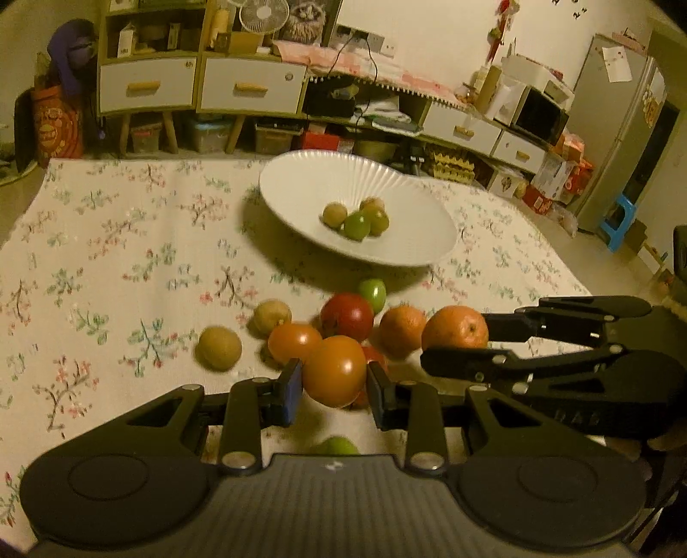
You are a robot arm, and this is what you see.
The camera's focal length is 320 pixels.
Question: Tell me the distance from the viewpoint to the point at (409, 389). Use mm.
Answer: 104 mm

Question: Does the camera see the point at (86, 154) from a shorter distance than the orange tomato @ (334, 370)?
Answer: nope

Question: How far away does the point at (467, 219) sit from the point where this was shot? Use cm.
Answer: 43.3 cm

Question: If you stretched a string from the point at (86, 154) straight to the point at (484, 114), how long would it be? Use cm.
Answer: 181.9 cm

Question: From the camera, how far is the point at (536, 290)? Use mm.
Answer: 347 mm

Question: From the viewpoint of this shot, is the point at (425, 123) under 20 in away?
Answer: nope

